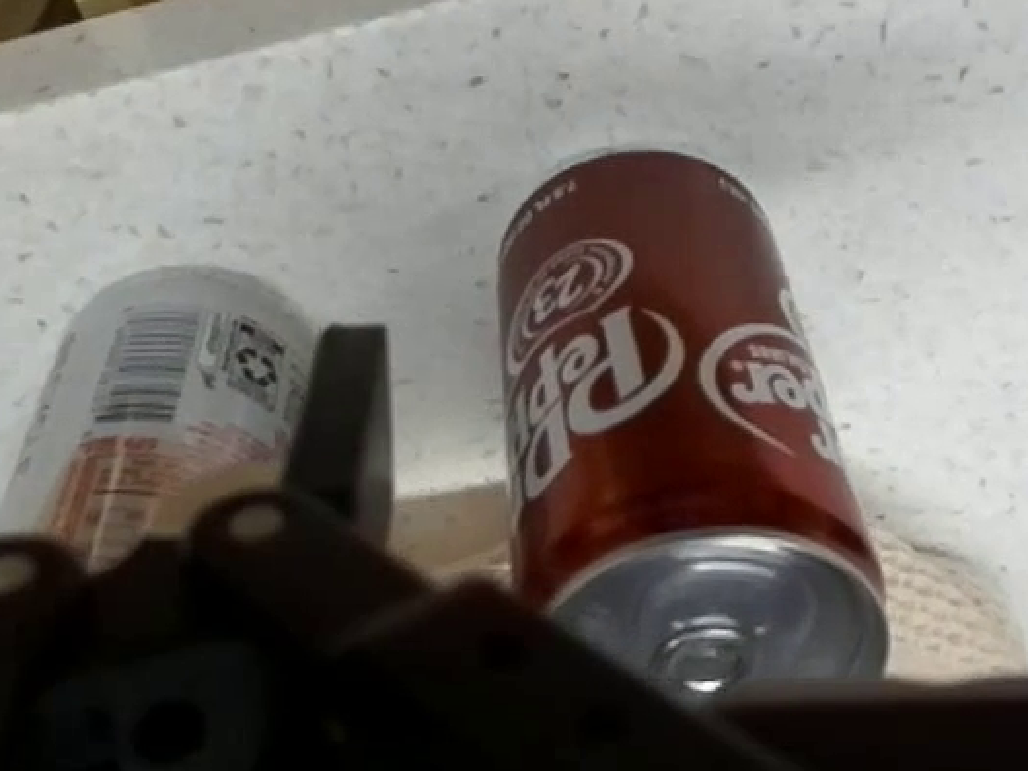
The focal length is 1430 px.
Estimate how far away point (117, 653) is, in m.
0.111
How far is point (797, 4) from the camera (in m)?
0.262
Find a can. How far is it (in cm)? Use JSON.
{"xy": [696, 563], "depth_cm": 20.1}
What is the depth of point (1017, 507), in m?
0.339
